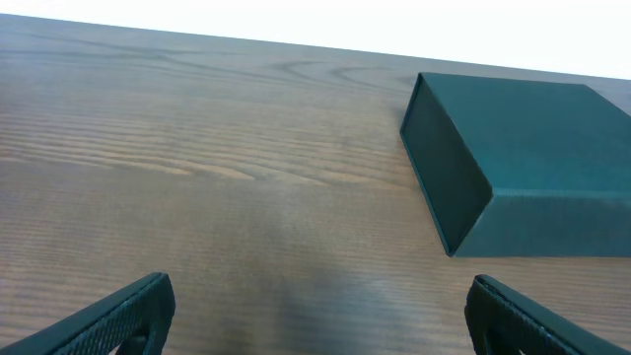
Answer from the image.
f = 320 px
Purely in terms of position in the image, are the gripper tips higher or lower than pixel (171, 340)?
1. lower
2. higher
2
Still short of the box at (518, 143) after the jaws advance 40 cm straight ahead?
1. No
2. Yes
1
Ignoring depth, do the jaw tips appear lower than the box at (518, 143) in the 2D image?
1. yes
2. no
1
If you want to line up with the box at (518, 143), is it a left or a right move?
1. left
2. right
2
